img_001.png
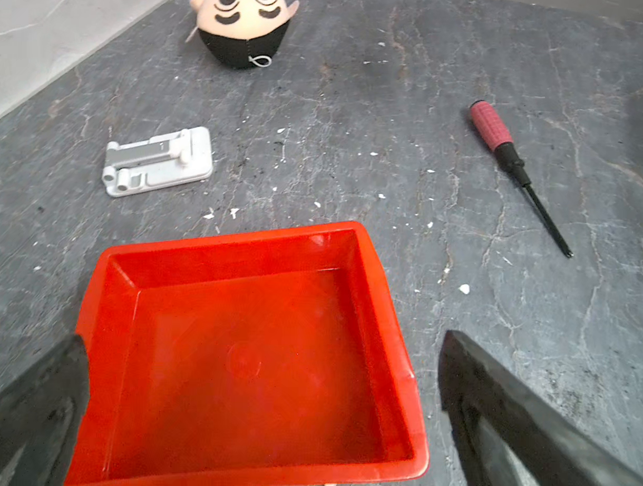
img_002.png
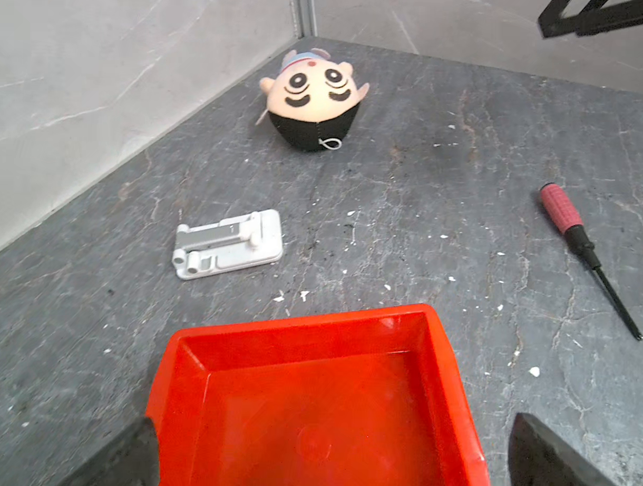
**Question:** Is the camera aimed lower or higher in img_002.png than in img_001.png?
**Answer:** higher

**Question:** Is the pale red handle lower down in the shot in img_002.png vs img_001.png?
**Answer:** yes

